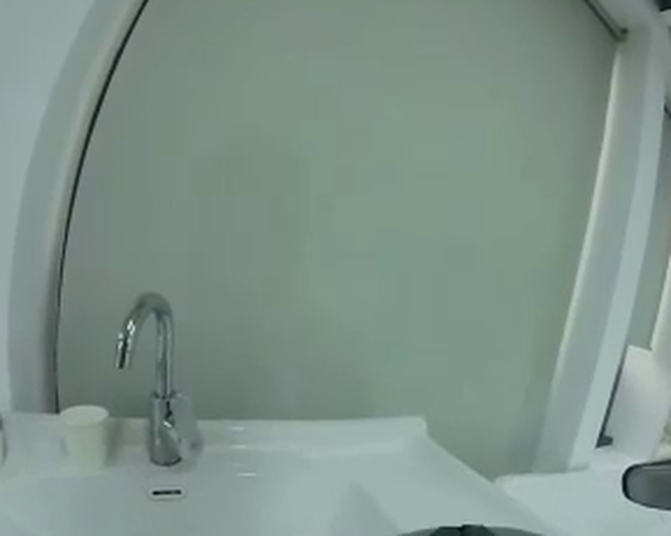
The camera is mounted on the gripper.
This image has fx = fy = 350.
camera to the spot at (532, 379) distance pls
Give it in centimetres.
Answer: 111.2 centimetres
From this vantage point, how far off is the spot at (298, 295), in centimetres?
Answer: 80.7 centimetres
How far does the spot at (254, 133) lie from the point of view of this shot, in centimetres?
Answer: 76.4 centimetres
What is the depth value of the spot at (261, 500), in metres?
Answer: 0.494 metres
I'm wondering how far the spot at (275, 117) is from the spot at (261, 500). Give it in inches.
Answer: 28.8 inches
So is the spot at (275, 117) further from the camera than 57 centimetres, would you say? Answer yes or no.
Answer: yes
